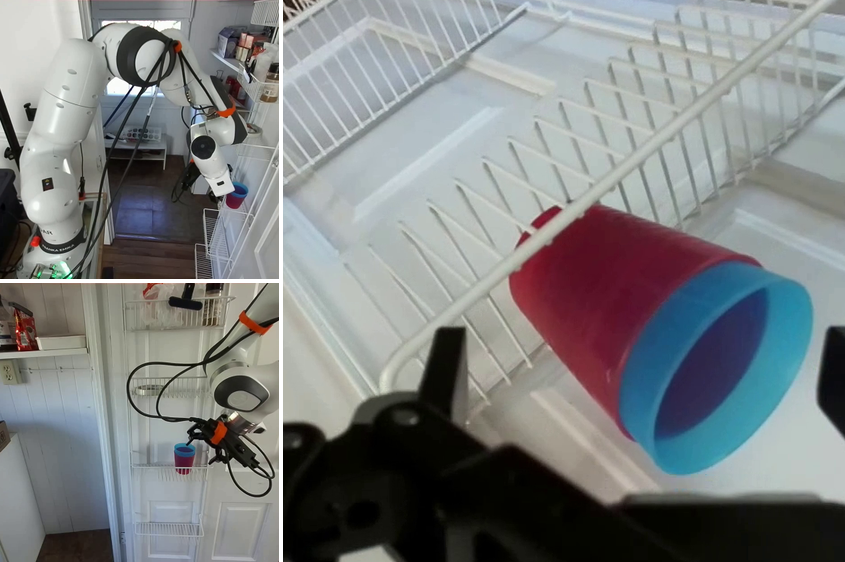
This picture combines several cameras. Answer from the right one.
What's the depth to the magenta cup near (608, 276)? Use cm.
Approximately 22.3 centimetres.
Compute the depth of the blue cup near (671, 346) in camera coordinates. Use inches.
Depth: 7.8 inches.
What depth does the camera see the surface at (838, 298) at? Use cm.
It's 29.0 centimetres away.
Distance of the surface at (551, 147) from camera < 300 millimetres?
No
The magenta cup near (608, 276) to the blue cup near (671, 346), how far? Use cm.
About 3.6 centimetres.
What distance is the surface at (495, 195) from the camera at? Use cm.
Looks like 42.3 centimetres.
